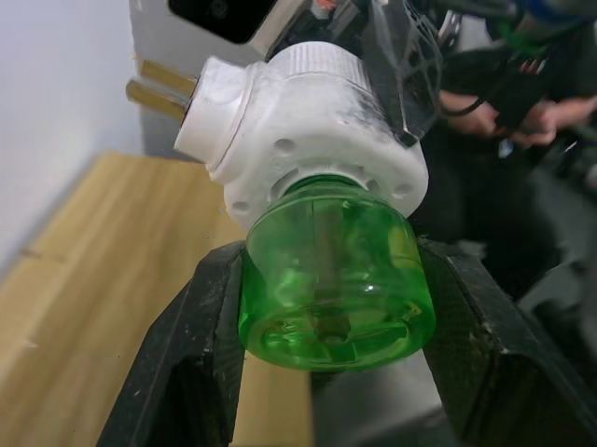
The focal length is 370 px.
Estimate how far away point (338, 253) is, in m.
0.072
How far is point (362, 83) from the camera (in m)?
0.097
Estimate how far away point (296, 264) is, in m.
0.073
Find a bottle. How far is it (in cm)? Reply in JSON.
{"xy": [336, 278], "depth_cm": 6.9}
